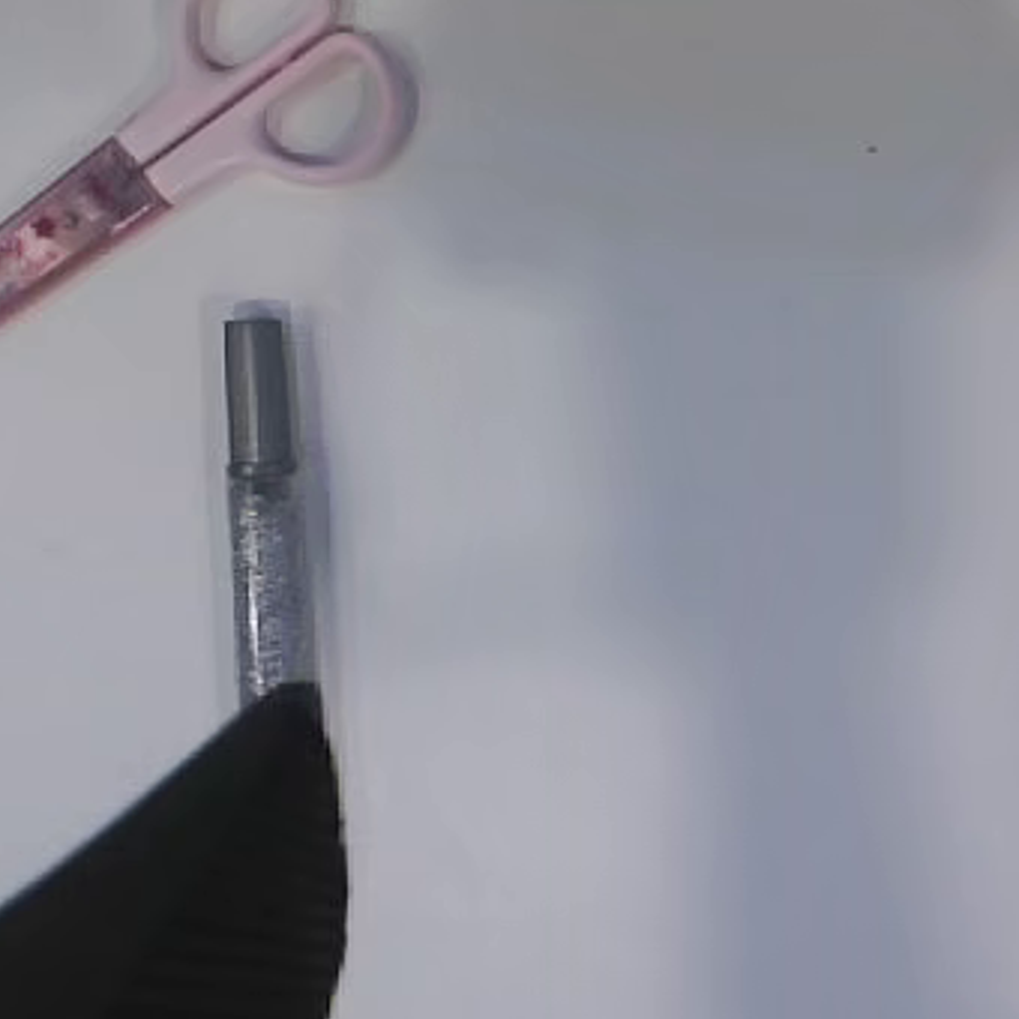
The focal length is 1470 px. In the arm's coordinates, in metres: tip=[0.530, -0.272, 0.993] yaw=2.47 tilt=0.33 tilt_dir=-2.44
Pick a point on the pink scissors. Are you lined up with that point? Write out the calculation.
Pink scissors: at (205, 130)
Spot straight below the gripper: (626, 436)
Offset right in the picture ~ -0.086 m
Offset up in the picture ~ 0.065 m
Picture right, in the arm's axes = (cos(yaw), sin(yaw)) = (cos(2.47), sin(2.47)) = (-0.783, 0.622)
Picture up, in the arm's axes = (-sin(yaw), cos(yaw)) = (-0.622, -0.783)
Move = offset right * picture right + offset up * picture up = -0.086 * (-0.783, 0.622) + 0.065 * (-0.622, -0.783) = (0.027, -0.104) m
Target = tip + move = (0.530, -0.272) + (0.027, -0.104) = (0.557, -0.376) m
Distance to move = sqrt(0.027**2 + (-0.104)**2) = 0.107 m
Lined up (within 0.02 m)? 0.107 >= 0.02, so no
